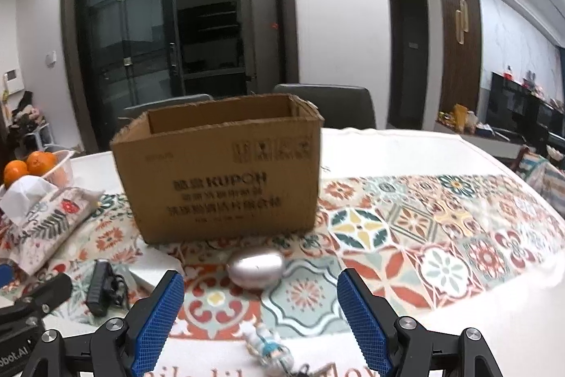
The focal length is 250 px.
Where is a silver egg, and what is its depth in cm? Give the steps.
Location: (256, 266)
Endpoints: (228, 277), (285, 264)
Span in the image = sqrt((285 - 228)^2 + (277 - 264)^2) = 58 px
Real span: about 5.9 cm
Depth = focal length * real span / span in the image = 250 * 5.9 / 58 = 25.4 cm
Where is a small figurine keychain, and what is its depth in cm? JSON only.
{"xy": [270, 350], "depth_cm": 17.0}
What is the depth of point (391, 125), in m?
3.199
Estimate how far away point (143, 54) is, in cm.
126.8
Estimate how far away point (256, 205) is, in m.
0.286
